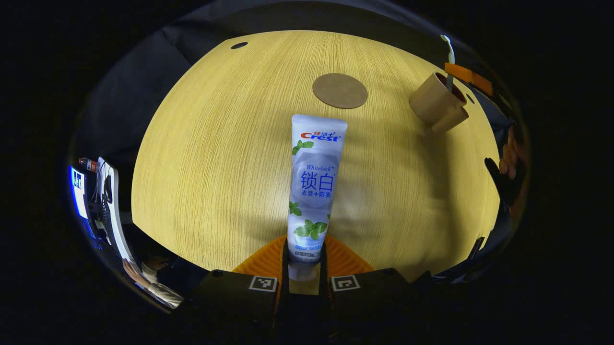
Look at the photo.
(1) am i right that point x=299, y=270 is further from camera than point x=297, y=84
Answer yes or no.
Solution: No
(2) am i right that point x=188, y=126 is further from camera than point x=210, y=259
Answer yes or no.
Solution: Yes
(3) How far is point x=219, y=120 from where the picture was taken (centimeters)? Just the number.
Solution: 19.8
(4) What's the depth to point x=220, y=137 (centimeters)? Just the number.
Solution: 19.3
(5) what is distance between point x=188, y=126 and point x=299, y=270
Answer in centimeters. Just the number.
Solution: 29.3
